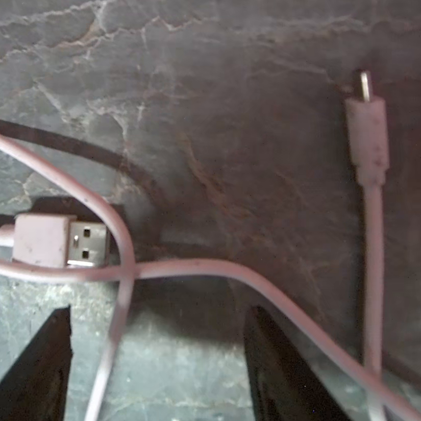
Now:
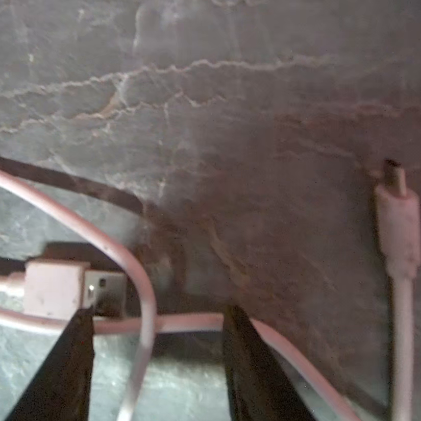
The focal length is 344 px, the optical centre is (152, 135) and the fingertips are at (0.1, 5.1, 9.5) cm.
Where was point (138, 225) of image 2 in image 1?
[119, 148]
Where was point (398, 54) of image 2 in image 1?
out of view
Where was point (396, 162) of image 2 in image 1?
[362, 69]
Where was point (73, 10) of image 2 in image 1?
out of view
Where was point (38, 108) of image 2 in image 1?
[21, 39]
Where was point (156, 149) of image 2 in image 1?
[135, 74]
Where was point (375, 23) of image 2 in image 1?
out of view
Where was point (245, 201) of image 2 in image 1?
[221, 121]
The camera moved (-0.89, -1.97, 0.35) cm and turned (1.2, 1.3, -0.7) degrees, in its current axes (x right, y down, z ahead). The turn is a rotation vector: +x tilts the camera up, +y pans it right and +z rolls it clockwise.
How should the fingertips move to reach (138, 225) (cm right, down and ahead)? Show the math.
Match in image 1: (119, 148)
Lens distortion: small
Without the rotation = (119, 148) rotated by (-1.2, -1.3, 0.7) degrees = (111, 155)
Shift in y = 155 - 225 = -70 px
Pixels from centre = 155 - 135 = 20 px
Depth = (focal length · move down - pixels from centre · move ahead) / shift = (344 · (-1.97) - 20 · 0.35) / (-70) = (-677.68 - 7) / (-70) = -684.68 / (-70) = 9.8 cm
Right of the camera ≈ -0.4 cm
Down from the camera ≈ 2.4 cm
From the fingertips = (right, down, depth) - fingertips = (-0.4, 2.4, 9.8) - (0.1, 5.1, 9.5) = (-0.5, -2.7, 0.3) cm
If I closed now, would that point be between the fingertips? no
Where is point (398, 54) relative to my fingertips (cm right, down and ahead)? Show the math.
Match in image 1: out of view, so can't triangulate
Estimated depth ≈ 9.4 cm
Right of the camera = (x - centre x) · depth / focal length = (398 - 152) · 9.4 / 344 = 6.7 cm
Down from the camera = (y - centre y) · depth / focal length = (54 - 135) · 9.4 / 344 = -2.2 cm
From the fingertips = (right, down, depth) - fingertips = (6.7, -2.2, 9.4) - (0.1, 5.1, 9.5) = (6.6, -7.3, -0.1) cm
If I closed now, would that point be between the fingertips? no
